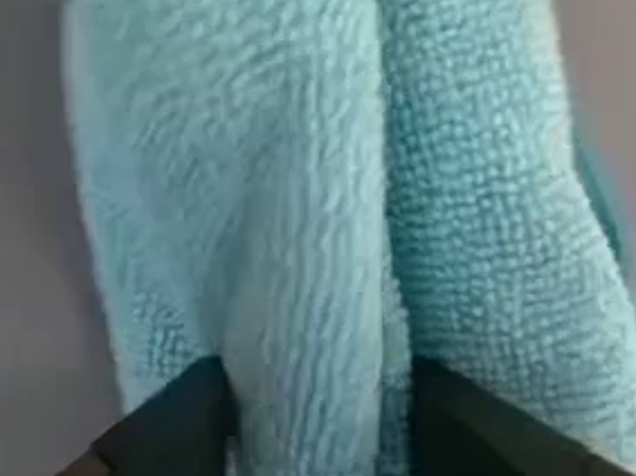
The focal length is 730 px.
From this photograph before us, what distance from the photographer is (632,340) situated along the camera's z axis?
98mm

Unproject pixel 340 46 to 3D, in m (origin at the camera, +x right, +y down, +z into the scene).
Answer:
(0.002, -0.023, 0.087)

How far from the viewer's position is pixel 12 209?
11.7 centimetres

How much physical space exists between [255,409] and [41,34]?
0.251 ft

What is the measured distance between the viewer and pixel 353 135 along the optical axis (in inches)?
3.48

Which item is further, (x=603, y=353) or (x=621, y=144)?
(x=621, y=144)

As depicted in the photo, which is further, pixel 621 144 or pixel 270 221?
pixel 621 144

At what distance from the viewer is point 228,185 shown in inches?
3.64

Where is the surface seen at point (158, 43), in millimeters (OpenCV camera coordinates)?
(-20, -24, 90)

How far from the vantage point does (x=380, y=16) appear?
0.092 meters

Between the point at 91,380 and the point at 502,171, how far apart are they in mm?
75

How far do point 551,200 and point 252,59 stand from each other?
41 millimetres

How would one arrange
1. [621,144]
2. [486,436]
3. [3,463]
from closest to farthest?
[486,436]
[3,463]
[621,144]

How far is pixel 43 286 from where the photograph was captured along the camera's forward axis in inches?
4.66

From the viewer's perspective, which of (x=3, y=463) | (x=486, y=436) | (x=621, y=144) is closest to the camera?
(x=486, y=436)

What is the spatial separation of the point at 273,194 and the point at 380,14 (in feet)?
0.085

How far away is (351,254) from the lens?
89mm

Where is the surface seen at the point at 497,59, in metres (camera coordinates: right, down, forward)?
(0.022, -0.022, 0.093)

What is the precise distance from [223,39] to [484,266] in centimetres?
4.3

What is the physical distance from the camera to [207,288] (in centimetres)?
9.7

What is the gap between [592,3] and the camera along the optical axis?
18.5 centimetres

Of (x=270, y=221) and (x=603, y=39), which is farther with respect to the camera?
(x=603, y=39)
